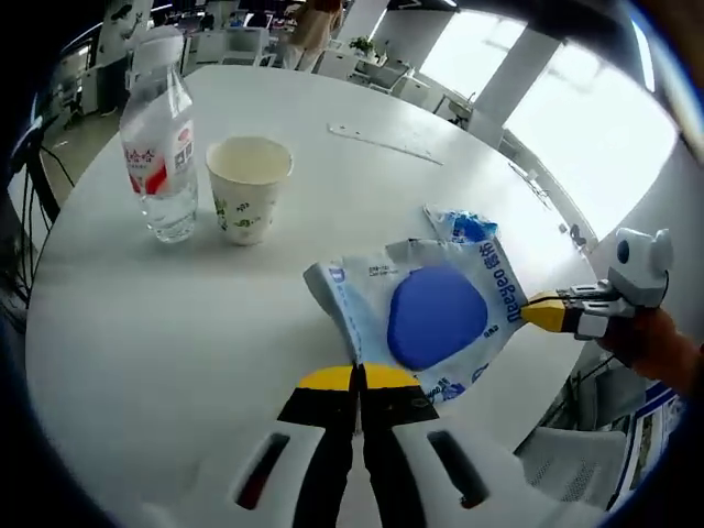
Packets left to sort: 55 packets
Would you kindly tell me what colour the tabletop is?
The tabletop is white.
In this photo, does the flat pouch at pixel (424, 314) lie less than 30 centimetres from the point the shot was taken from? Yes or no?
yes
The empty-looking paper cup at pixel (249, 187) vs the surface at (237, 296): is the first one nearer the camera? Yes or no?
yes
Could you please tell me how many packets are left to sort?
55 packets
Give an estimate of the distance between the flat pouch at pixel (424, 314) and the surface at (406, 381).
about 7.4 centimetres
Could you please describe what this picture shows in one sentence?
A gripper with yellow tips reaches over a white table holding a blue and white soft packet, a smaller blue packet, a paper cup and a clear plastic bottle, with an office in the background.
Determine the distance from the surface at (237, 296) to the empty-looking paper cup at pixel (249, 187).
about 8.8 centimetres
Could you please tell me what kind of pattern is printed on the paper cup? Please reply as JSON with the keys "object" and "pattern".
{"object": "paper cup", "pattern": "small green leaf-like print"}
